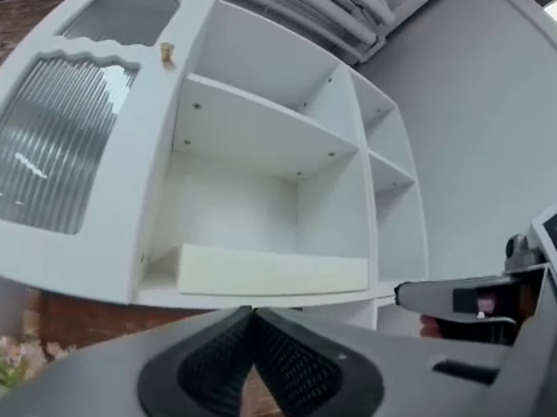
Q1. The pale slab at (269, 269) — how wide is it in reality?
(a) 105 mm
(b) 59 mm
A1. (b)

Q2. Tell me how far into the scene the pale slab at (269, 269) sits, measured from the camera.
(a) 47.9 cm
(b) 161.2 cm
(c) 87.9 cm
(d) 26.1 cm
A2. (d)

